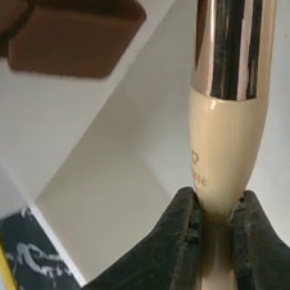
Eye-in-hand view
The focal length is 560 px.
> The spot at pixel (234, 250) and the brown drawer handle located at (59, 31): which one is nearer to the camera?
the spot at pixel (234, 250)
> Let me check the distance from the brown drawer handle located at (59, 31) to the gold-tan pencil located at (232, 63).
4.0 cm
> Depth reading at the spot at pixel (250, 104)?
10.9 cm
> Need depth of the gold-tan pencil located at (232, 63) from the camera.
10.5 cm
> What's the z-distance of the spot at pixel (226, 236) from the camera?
11.8 cm
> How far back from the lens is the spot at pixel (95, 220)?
25.3 cm
